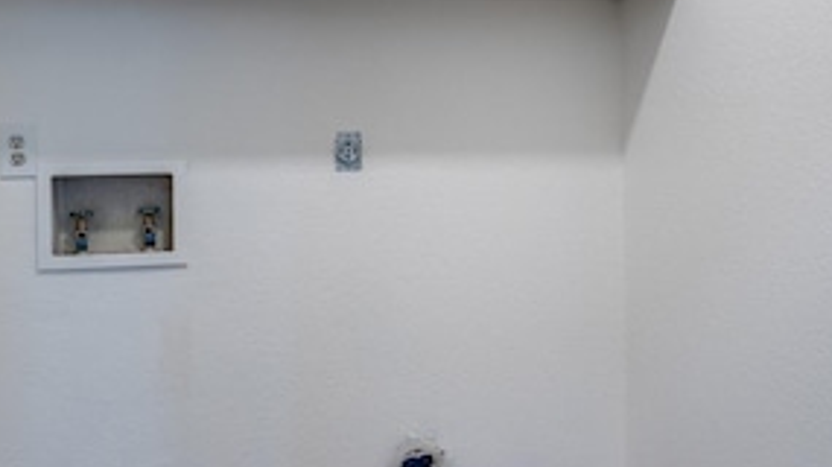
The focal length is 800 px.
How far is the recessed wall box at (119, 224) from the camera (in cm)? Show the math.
Edge pixels: (35, 214), (179, 214)
True size ≈ 35.0 cm
Size in pixels = 179 - 35 = 144 px
Distance = focal length · true size / size in pixels = 800 · 35.0 / 144 = 194.4 cm
